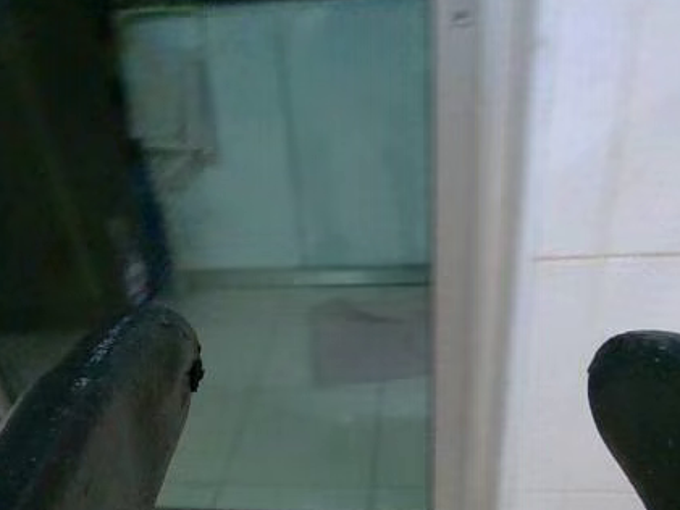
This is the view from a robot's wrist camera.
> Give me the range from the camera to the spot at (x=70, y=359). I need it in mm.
79 mm
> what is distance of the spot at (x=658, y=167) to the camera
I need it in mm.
508 mm
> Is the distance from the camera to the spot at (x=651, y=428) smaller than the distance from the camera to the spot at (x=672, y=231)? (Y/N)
Y
